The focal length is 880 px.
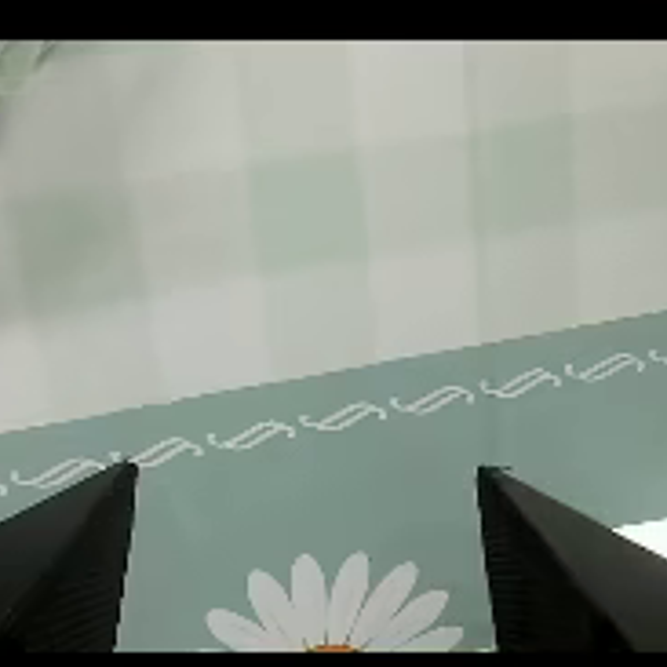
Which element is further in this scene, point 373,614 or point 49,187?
point 373,614

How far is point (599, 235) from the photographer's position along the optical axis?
324mm

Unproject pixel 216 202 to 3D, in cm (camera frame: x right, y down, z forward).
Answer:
(-3.9, -4.4, 29.3)

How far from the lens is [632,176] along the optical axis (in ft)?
1.052

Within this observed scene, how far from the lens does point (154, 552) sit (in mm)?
322

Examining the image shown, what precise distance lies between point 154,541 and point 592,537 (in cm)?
25.0

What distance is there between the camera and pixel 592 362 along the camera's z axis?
1.111 feet

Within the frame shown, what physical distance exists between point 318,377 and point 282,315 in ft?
0.089

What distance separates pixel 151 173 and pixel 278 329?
6.9cm

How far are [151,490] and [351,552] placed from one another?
82 mm

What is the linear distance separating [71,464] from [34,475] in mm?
13

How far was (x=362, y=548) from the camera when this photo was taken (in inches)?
13.34

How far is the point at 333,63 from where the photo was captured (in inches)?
11.37

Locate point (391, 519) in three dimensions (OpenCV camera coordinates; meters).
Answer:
(0.023, 0.072, 0.338)

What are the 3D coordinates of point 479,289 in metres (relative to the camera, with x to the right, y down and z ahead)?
(0.053, -0.016, 0.321)

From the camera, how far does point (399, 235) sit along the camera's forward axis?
1.014 ft

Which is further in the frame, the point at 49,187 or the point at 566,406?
the point at 566,406

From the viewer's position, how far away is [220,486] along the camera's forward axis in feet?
1.050

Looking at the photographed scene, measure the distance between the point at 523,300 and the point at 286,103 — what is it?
11.2 cm

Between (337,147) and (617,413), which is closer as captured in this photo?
(337,147)

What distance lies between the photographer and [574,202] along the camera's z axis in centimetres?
31.9
